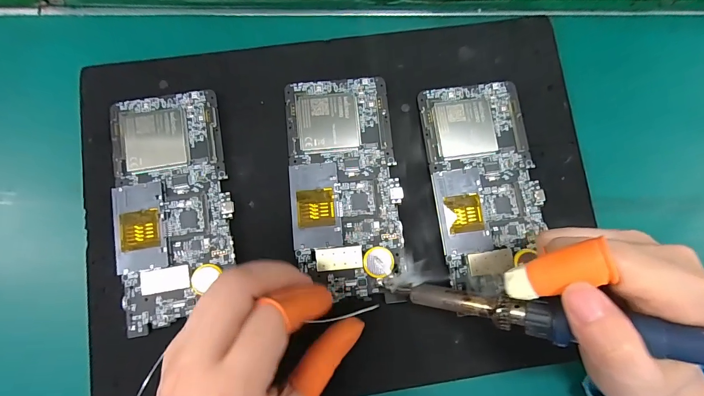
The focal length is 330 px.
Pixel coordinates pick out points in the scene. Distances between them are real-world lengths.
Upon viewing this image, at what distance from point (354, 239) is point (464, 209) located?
0.077m

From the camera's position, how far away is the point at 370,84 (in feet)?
0.784

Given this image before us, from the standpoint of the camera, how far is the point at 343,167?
0.229 meters

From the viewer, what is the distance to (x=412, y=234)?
0.737ft

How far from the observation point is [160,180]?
221 mm

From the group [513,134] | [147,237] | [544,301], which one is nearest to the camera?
[544,301]

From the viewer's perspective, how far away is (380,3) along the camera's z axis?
0.831ft

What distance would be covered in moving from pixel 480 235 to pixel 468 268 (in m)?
0.023

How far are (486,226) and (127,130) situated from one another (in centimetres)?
25.0

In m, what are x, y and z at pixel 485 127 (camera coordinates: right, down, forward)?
(0.094, -0.050, 0.236)

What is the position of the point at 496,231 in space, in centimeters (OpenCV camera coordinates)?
(9.8, 2.3, 22.6)

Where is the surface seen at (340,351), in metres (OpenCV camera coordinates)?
(-0.006, 0.084, 0.183)

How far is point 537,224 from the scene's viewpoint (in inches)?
8.98

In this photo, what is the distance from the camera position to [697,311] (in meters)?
0.135

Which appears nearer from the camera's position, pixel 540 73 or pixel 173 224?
pixel 173 224

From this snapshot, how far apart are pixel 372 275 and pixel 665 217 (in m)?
0.397

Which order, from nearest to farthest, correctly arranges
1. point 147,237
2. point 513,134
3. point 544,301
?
1. point 544,301
2. point 147,237
3. point 513,134

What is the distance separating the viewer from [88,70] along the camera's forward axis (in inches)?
9.10

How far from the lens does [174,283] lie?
0.691 ft

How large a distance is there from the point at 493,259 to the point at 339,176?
0.379 ft

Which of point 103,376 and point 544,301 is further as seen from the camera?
point 103,376

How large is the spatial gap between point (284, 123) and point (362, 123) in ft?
0.178
